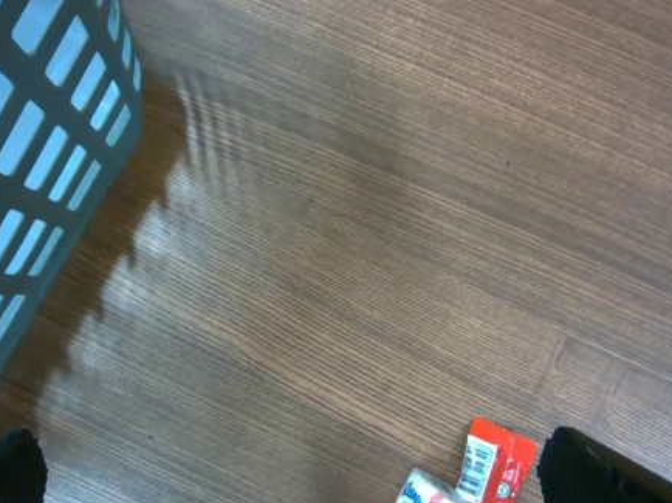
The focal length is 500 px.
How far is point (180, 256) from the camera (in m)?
0.289
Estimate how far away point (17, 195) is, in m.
0.188
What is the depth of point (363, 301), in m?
0.285
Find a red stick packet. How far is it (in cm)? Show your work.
Pixel: (499, 458)
Edge pixels: (461, 479), (515, 501)
Size in the image = sqrt((515 - 461)^2 + (501 - 479)^2) = 58 px
Physical size ≈ 3.1 cm
Distance from the camera = focal length * physical size / size in the image = 500 * 3.1 / 58 = 26.7 cm
